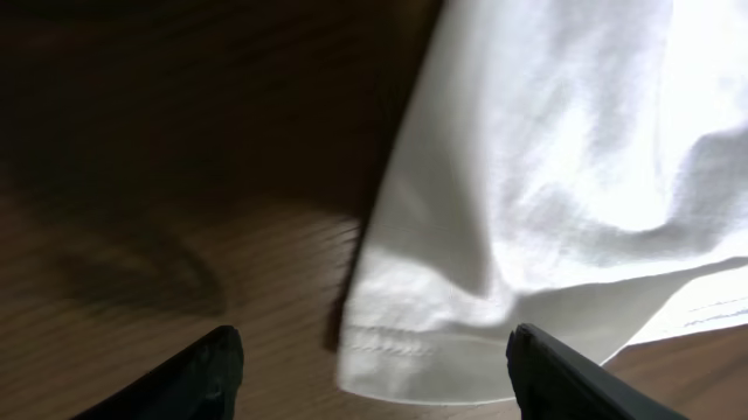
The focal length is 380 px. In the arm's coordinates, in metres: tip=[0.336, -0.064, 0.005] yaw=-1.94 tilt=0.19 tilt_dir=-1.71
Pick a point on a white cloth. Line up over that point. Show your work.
White cloth: pixel (562, 204)
Where the gripper would land: (361, 300)
Error right in the picture ≈ 0.058 m
Error up in the picture ≈ 0.028 m
Picture right, in the arm's axes = (cos(yaw), sin(yaw)) = (cos(-1.94), sin(-1.94)) = (-0.361, -0.933)
Picture up, in the arm's axes = (-sin(yaw), cos(yaw)) = (0.933, -0.361)
Move = error right · picture right + error up · picture up = 0.058 · (-0.361, -0.933) + 0.028 · (0.933, -0.361) = (0.005, -0.064) m
New position = tip + move = (0.336, -0.064) + (0.005, -0.064) = (0.341, -0.128) m
Distance to move = √(0.005² + (-0.064)²) = 0.064 m
Lined up before moving (within 0.02 m)? 0.064 ≥ 0.02, so no
